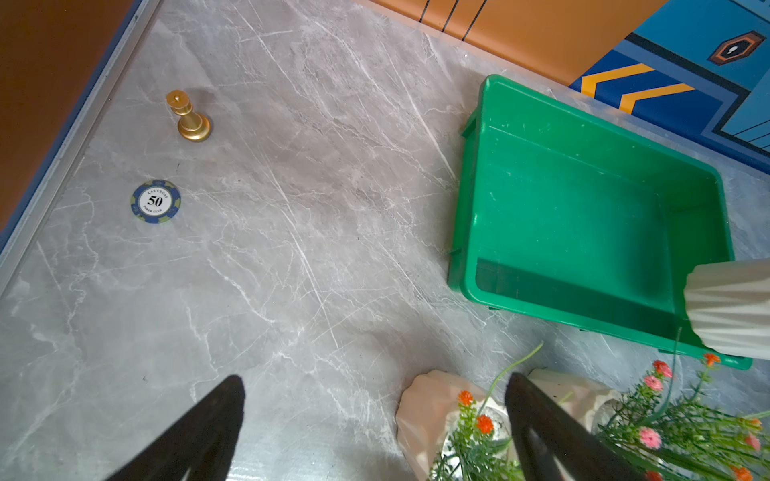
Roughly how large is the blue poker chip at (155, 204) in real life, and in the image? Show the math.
Physical size ≈ 4.0 cm
Opposite edges: (155, 179), (155, 223)
Apparent size = 223 − 179 = 44 px
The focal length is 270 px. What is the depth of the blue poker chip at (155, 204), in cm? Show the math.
Depth = focal length × physical size / apparent size = 270 × 4.0 / 44 = 24.5 cm
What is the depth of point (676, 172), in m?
0.368
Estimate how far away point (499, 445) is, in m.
0.193
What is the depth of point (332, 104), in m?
0.327
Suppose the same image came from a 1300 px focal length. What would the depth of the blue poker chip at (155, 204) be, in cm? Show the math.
Depth = focal length × physical size / apparent size = 1300 × 4.0 / 44 = 118.2 cm
